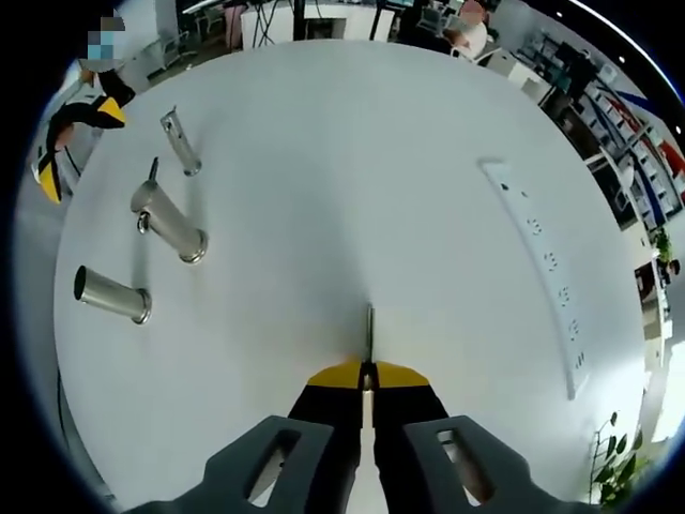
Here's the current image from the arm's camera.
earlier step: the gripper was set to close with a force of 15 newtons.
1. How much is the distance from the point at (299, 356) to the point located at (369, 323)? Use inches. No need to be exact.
2
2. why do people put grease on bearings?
grease cuts down friction and wear so the bearing turns smoothly and lasts longer.
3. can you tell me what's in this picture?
a black and yellow gripper holds a thin metal piece over a white table with three metal cylinders on the left and a white power strip on the right.
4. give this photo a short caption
gripper and metal cylinders on a white table
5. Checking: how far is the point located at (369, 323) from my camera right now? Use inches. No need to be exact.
5
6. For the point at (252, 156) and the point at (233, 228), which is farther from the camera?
point at (252, 156)
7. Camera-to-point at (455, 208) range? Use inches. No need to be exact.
7
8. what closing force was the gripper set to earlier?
it was set to 15 newtons.
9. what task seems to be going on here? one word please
assembly
